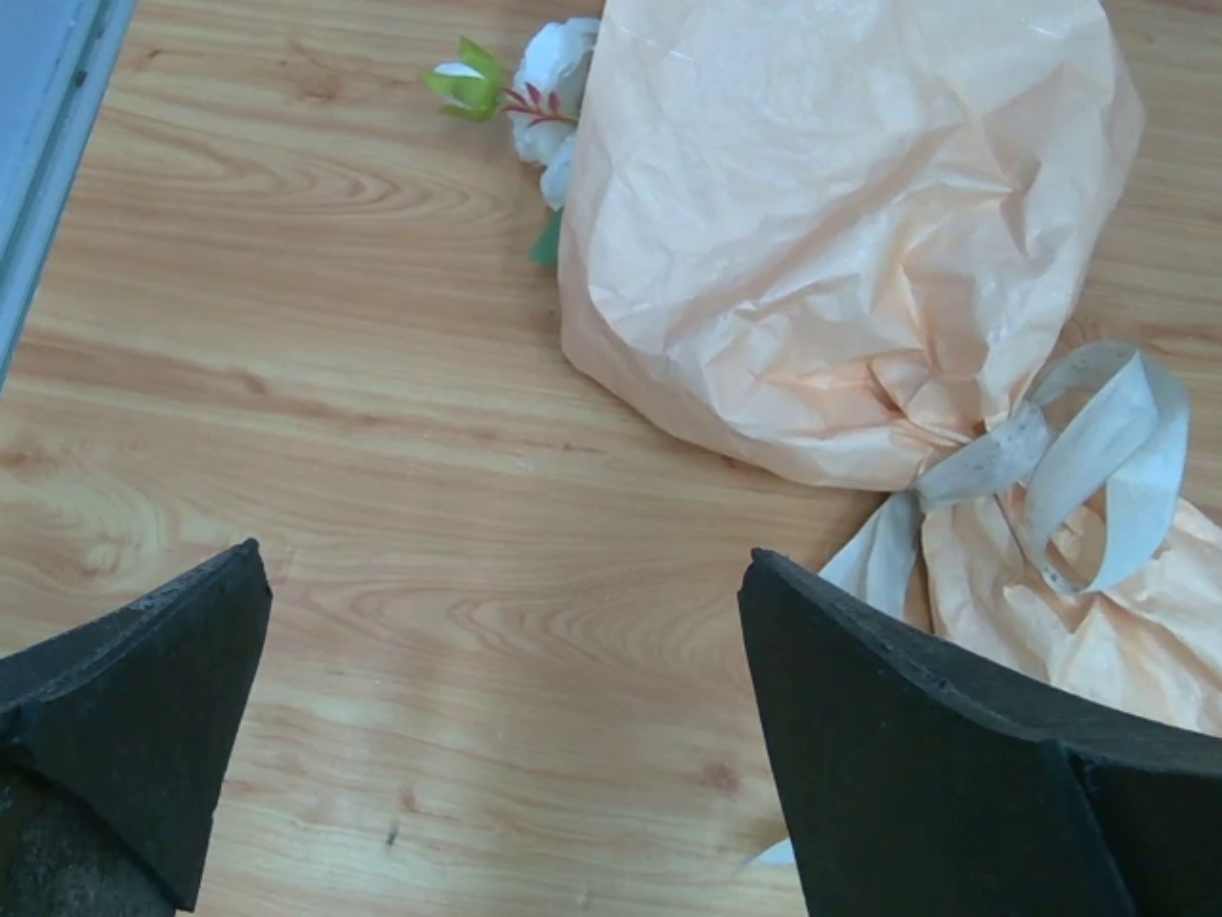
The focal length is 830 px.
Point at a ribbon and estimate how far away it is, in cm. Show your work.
Location: (1117, 449)
Opposite edges: (971, 444), (1093, 591)
Size in the image = √((1093 − 971)² + (591 − 444)²) = 191 px
Actual size ≈ 7.0 cm
Distance from the camera = focal length × actual size / size in the image = 830 × 7.0 / 191 = 30.4 cm
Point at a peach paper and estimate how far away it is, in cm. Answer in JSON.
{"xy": [852, 157], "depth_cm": 32.4}
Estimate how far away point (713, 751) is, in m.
0.352
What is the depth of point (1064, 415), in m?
0.330
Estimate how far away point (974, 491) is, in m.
0.332
